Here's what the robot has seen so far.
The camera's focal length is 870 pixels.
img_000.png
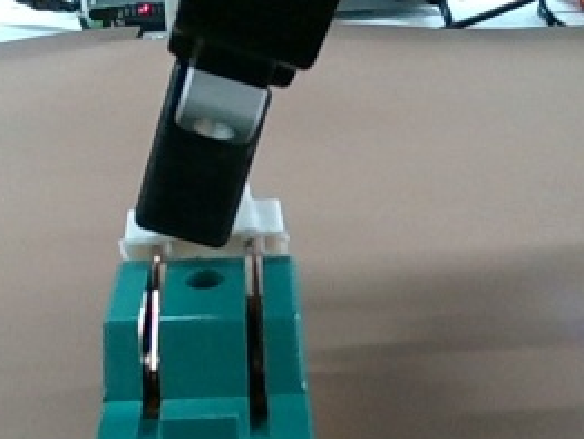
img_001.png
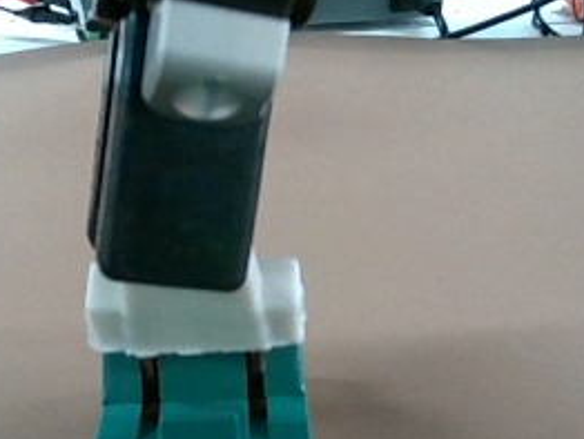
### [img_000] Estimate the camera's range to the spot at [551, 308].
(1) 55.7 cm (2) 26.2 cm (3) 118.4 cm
(2) 26.2 cm

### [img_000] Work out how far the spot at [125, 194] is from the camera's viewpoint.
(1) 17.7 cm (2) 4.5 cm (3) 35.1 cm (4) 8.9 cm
(3) 35.1 cm

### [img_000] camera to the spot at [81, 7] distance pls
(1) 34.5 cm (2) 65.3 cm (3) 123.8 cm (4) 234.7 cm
(2) 65.3 cm

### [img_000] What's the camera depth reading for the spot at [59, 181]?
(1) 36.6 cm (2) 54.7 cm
(1) 36.6 cm

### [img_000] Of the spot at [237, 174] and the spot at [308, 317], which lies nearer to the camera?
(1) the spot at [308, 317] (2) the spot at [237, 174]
(2) the spot at [237, 174]

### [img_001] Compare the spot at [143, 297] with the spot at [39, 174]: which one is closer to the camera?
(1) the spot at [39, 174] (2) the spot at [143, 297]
(2) the spot at [143, 297]

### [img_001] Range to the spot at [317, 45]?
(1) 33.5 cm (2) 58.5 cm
(2) 58.5 cm

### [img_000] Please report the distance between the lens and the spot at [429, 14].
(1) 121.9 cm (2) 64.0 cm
(2) 64.0 cm

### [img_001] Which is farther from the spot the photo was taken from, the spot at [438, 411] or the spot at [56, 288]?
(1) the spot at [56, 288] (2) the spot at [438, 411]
(1) the spot at [56, 288]

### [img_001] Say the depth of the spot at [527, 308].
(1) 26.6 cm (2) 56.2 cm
(1) 26.6 cm

